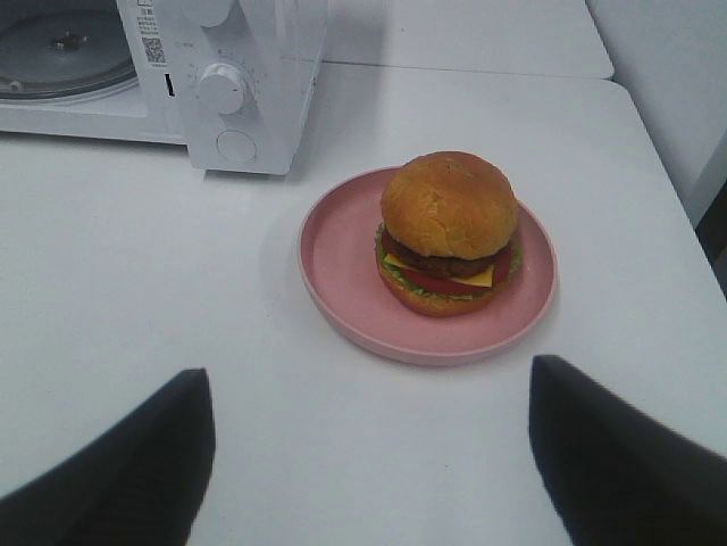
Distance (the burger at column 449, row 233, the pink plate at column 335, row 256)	0.121 meters
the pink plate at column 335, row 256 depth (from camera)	0.481 meters
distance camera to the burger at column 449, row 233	0.395 meters
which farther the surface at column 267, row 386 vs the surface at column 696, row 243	the surface at column 696, row 243
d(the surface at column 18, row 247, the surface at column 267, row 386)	0.257 meters
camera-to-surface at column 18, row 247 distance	0.482 meters
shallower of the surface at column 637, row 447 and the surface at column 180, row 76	the surface at column 637, row 447
